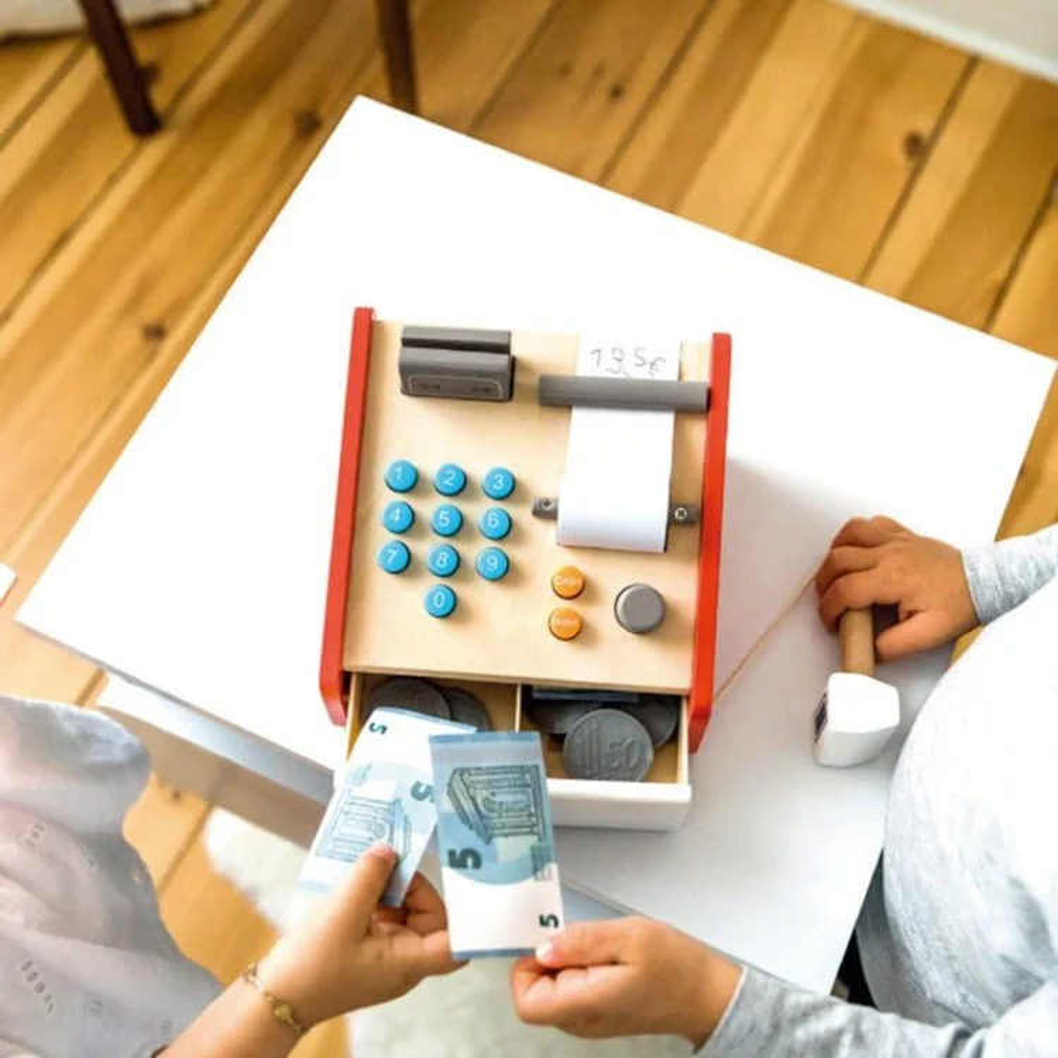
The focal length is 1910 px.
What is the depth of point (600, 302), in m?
1.111
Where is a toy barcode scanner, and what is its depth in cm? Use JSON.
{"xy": [855, 700], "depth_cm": 97.0}
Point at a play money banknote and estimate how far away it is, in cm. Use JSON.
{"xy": [495, 842], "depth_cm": 86.8}
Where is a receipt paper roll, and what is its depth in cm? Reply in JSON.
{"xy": [619, 456], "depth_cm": 96.2}
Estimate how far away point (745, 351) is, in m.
1.102
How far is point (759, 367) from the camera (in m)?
1.097
